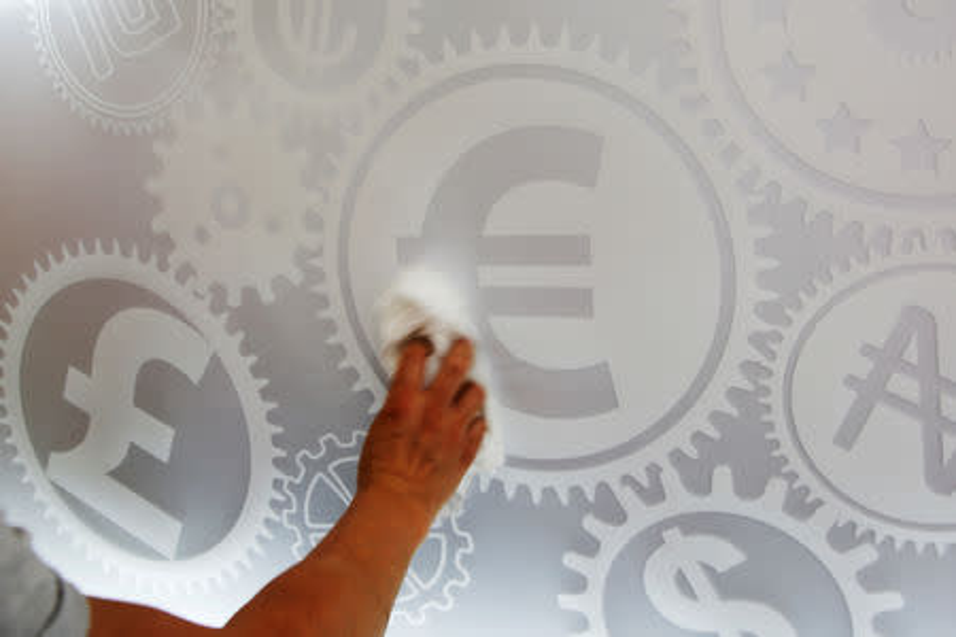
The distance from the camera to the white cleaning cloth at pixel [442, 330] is 92 centimetres.
